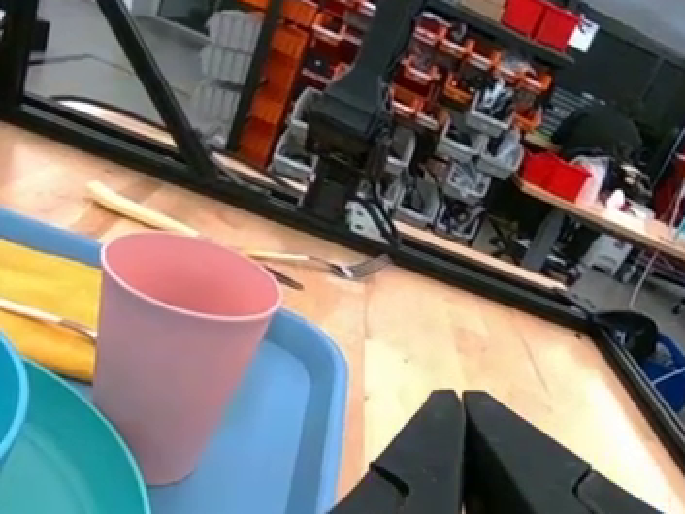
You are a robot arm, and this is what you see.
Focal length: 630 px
Q: Longest side of the cup at (152, 311) — how long, in inches? Digits only.
A: 3.8
Q: With the gripper opened to 5 inches, will the cup at (152, 311) fit between the fingers? Yes or no?
A: Yes.
Q: Let me know the depth of the cup at (152, 311). [inches] Digits only.
A: 9.8
